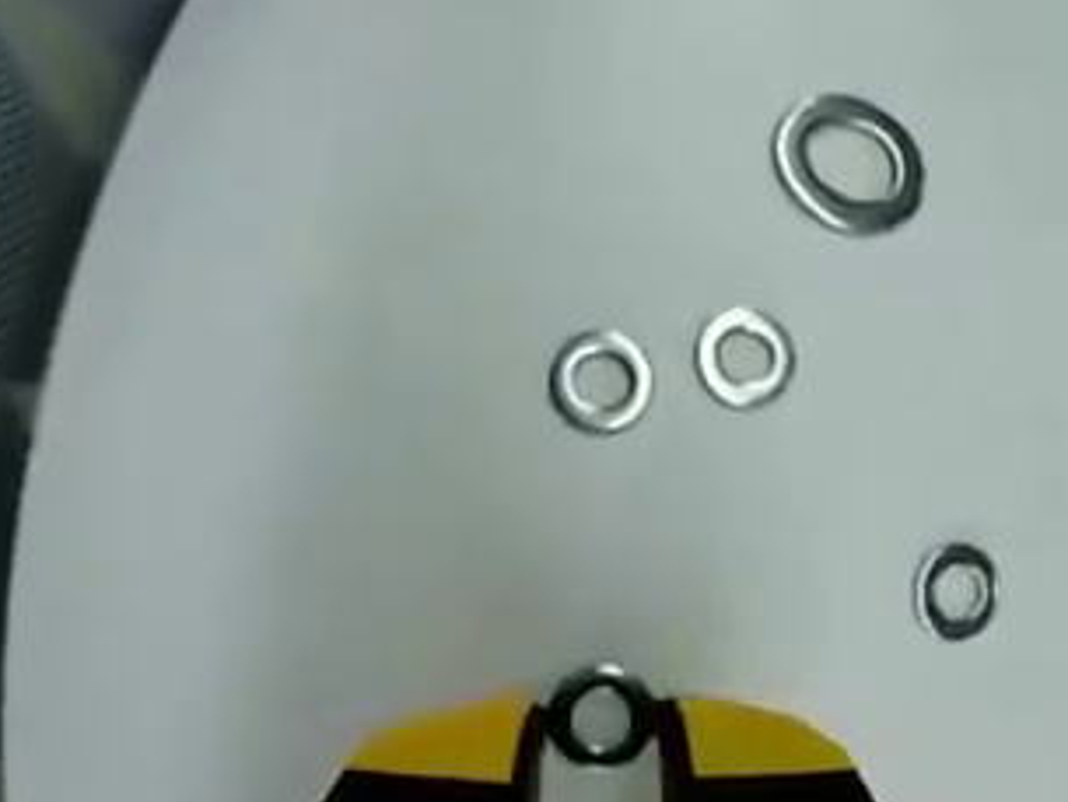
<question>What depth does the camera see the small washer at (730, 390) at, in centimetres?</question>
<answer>13.6</answer>
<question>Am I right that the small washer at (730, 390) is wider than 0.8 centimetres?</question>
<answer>Yes.</answer>
